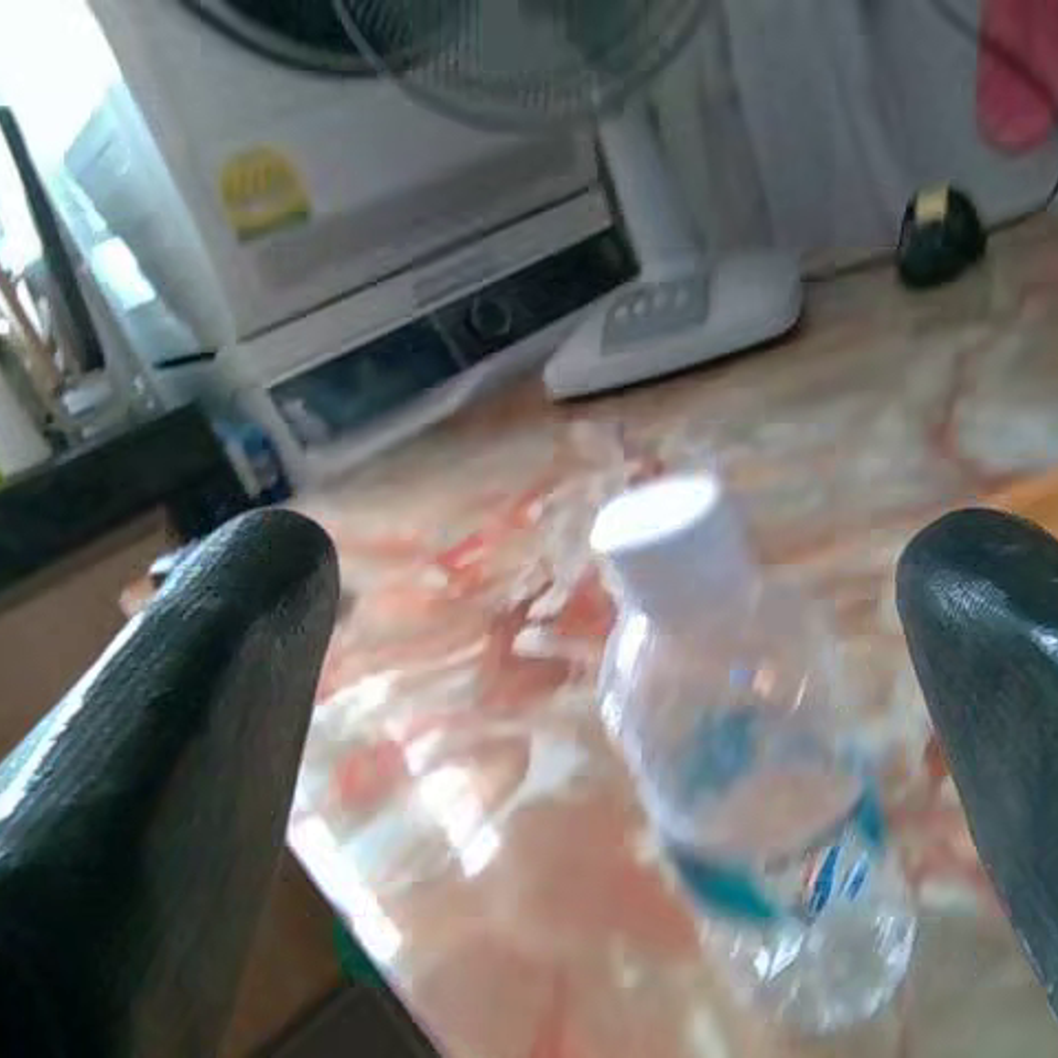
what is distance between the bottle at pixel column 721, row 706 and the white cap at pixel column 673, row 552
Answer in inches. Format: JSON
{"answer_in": 1.4}
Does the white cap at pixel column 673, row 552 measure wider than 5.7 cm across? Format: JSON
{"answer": false}
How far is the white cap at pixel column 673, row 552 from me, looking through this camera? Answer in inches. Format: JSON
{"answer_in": 7.1}
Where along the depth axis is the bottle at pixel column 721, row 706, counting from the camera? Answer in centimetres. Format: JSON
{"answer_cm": 19.1}
